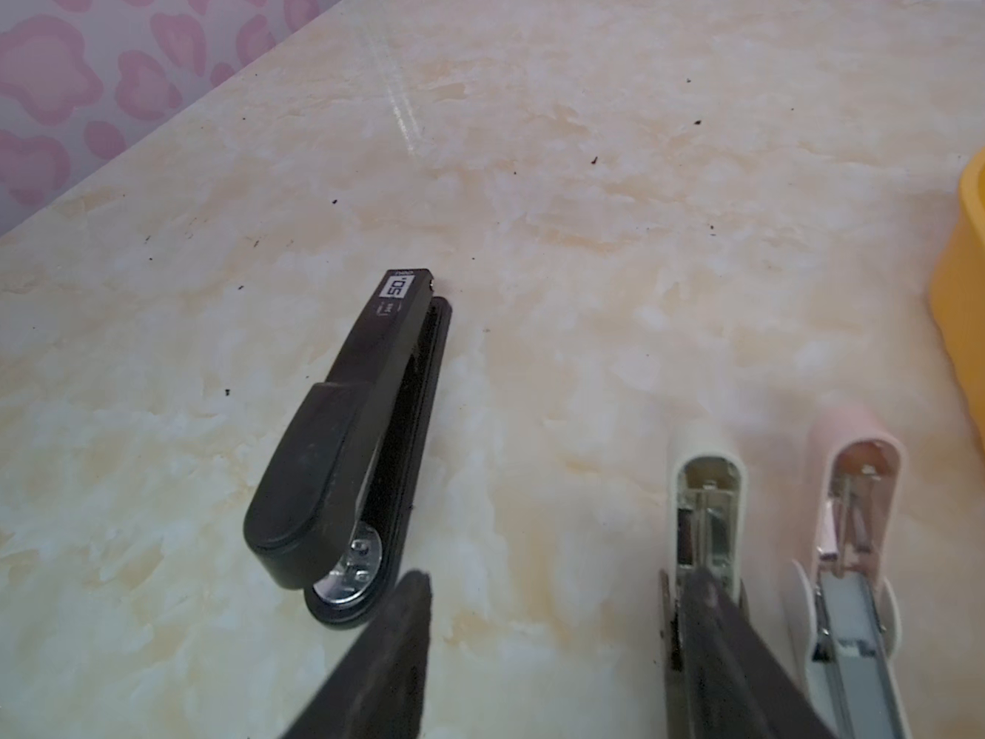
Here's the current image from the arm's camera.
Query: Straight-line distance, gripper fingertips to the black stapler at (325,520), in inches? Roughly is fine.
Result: 4 in.
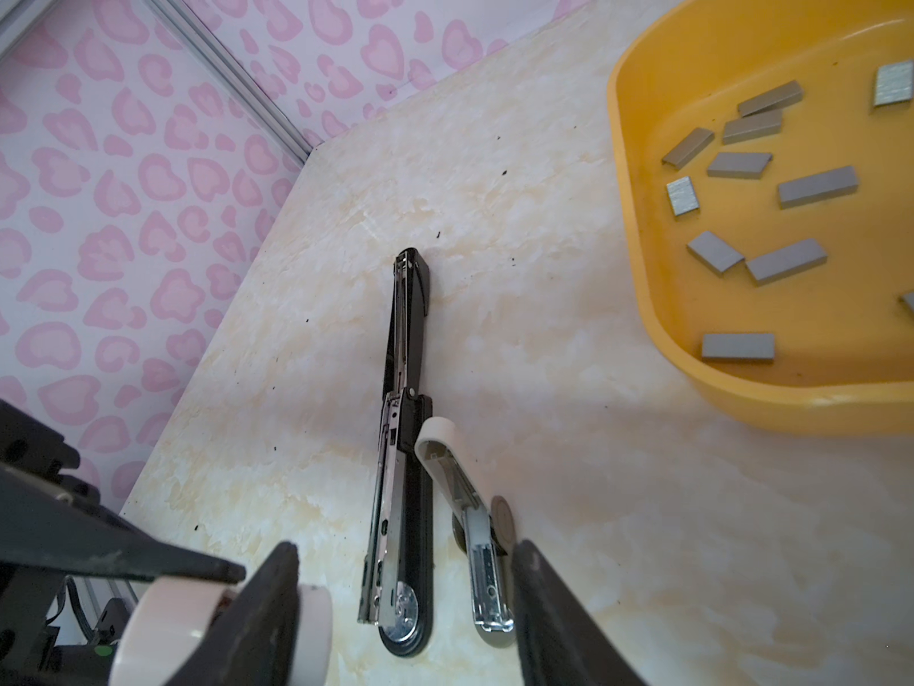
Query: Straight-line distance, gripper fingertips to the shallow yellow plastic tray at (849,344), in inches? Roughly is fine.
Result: 8 in.
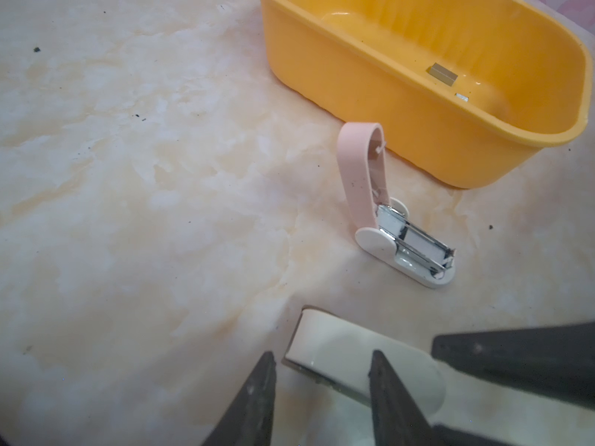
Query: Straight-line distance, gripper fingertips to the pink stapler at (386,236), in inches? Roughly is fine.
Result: 3 in.
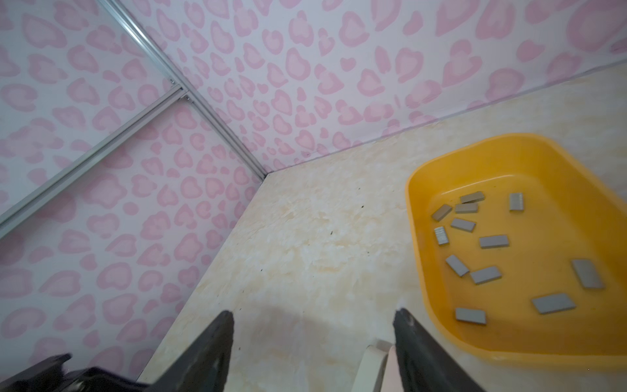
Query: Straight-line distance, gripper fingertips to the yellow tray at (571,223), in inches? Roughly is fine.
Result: 13 in.
